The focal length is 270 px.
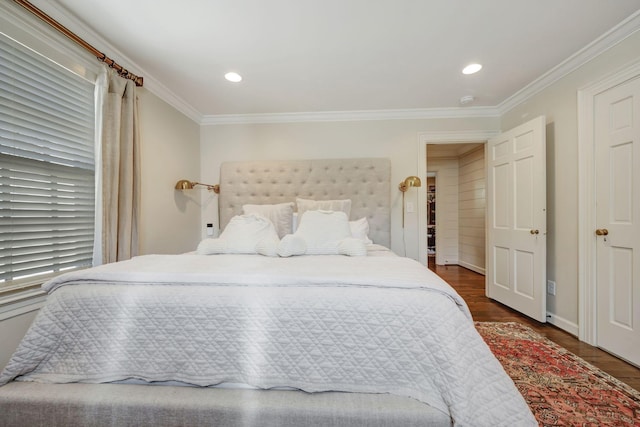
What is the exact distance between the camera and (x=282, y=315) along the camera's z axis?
44.8 inches

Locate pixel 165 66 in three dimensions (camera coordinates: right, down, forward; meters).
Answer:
(-1.33, -1.26, 2.29)

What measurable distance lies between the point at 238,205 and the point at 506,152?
3.10m

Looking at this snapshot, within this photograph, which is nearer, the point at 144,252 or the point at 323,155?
the point at 144,252

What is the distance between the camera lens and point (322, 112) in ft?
10.6

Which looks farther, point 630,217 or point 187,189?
point 187,189

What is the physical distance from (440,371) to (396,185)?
2446 millimetres

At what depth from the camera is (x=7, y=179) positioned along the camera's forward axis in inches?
58.0

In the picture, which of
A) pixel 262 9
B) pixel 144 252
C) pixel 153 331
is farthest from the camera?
pixel 144 252

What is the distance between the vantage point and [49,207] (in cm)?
168

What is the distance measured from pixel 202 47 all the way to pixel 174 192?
154cm

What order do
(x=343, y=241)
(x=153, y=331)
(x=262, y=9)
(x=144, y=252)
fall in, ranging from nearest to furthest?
(x=153, y=331), (x=262, y=9), (x=343, y=241), (x=144, y=252)

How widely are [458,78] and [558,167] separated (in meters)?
1.21

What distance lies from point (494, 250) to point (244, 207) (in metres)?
2.92

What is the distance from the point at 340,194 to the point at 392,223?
737 millimetres

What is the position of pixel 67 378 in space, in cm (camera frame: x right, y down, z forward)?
(-110, 72, 116)

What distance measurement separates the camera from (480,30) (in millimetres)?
1825

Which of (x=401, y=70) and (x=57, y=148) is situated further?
(x=401, y=70)

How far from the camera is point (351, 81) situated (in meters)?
2.51

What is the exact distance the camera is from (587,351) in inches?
78.4

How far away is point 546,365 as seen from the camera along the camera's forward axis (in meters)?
1.79

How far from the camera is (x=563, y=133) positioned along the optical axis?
92.6 inches

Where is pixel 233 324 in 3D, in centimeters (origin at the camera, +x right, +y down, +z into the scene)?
(-37, 48, 114)
